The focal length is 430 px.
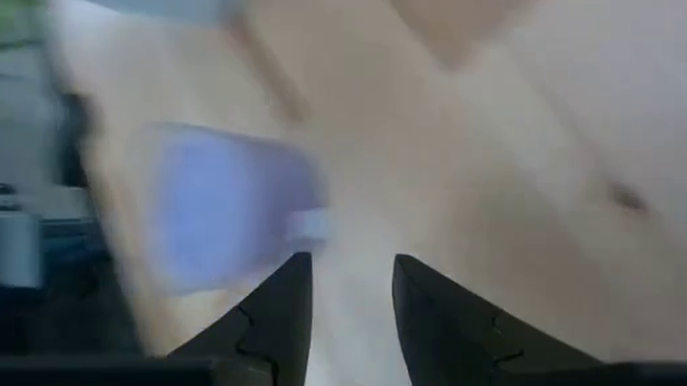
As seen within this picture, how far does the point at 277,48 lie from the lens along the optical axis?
0.521ft

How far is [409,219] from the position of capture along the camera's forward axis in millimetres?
127

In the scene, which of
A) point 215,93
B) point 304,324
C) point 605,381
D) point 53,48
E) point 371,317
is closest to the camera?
point 605,381

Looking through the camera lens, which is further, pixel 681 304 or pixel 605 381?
pixel 681 304

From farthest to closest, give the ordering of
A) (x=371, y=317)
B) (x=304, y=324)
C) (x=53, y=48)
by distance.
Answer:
(x=53, y=48) > (x=371, y=317) > (x=304, y=324)

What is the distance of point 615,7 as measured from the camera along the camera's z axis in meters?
0.10

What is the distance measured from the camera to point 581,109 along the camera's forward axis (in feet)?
0.33

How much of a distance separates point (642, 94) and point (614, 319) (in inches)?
1.90

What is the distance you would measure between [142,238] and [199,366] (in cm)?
20.1

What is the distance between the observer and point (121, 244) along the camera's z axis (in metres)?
0.23

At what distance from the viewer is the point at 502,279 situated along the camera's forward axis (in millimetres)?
111

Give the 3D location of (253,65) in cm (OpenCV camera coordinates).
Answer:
(-3.5, -5.0, 16.6)

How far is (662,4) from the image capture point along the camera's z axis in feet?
0.31

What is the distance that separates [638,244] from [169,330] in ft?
0.61

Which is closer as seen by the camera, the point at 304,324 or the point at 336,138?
the point at 304,324

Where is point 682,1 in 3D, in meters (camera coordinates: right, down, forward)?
(0.068, -0.038, 0.092)

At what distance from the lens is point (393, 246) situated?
0.13 meters

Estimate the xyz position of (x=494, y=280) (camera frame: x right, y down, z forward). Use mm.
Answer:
(38, 22, 112)

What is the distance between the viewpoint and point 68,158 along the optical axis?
0.26 metres

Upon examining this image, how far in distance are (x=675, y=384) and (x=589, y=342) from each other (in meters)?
0.07

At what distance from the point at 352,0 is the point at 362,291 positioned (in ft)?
0.30

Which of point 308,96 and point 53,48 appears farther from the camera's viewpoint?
point 53,48
